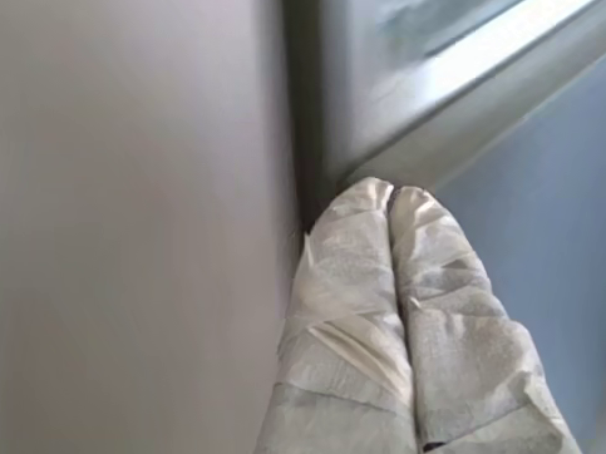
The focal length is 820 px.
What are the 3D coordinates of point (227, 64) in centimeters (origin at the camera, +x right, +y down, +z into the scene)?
(-4.4, -9.6, 49.0)

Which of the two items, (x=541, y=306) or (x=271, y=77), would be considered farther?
(x=541, y=306)

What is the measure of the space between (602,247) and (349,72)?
48.9cm

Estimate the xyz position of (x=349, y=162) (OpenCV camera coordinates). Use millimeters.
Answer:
(33, -46, 590)

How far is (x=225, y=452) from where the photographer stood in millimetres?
677

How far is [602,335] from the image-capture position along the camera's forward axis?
3.605ft

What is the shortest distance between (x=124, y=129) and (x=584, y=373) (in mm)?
846

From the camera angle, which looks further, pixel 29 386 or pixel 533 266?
pixel 533 266

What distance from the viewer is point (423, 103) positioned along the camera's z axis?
2.068ft

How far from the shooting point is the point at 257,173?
55.6 cm

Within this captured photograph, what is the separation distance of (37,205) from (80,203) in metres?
0.027

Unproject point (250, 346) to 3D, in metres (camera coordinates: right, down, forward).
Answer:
(-0.040, 0.092, 0.635)

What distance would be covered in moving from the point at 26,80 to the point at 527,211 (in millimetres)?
455

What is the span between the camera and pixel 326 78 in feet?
1.808

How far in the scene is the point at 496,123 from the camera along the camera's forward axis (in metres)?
0.629

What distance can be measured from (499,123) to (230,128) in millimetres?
225

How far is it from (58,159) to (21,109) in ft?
0.119

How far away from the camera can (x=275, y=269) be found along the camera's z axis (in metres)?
0.618

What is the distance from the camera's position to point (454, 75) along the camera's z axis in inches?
25.49

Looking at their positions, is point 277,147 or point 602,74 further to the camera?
point 602,74

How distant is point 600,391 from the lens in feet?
4.083
